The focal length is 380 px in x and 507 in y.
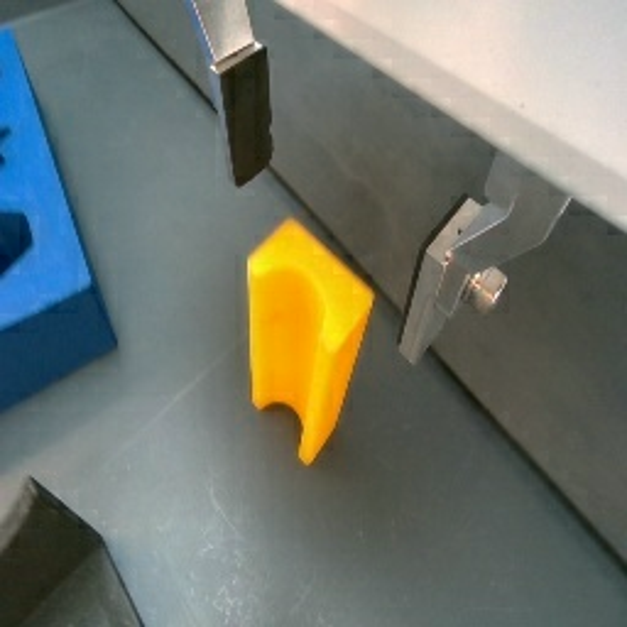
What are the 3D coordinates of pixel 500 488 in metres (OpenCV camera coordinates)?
(0.118, 0.080, 0.231)

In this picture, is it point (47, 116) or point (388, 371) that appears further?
point (47, 116)

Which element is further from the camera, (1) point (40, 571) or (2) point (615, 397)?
(2) point (615, 397)

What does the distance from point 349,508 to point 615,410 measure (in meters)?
0.154

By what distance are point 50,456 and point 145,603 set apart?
0.278ft

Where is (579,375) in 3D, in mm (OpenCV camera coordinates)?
(158, 27, 219)

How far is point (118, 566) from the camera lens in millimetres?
194

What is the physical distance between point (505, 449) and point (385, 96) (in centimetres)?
19.9

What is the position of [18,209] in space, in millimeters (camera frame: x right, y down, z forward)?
(-172, -47, 226)

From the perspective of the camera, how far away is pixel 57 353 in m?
0.222

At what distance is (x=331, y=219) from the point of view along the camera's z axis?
0.980 feet

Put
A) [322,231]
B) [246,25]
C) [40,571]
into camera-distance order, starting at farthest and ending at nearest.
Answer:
[322,231]
[40,571]
[246,25]

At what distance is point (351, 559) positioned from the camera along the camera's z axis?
20.6cm

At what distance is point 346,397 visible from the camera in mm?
248

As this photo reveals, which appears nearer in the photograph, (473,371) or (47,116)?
(473,371)

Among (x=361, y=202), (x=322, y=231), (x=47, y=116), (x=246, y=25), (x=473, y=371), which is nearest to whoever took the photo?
(x=246, y=25)

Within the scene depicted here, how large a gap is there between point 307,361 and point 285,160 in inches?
6.89

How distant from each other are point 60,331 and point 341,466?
17.2 cm

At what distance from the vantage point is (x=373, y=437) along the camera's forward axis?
23.8cm

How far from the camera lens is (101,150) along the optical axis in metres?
0.327

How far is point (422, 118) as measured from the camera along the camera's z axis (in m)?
0.263

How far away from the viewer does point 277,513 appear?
21.3 centimetres
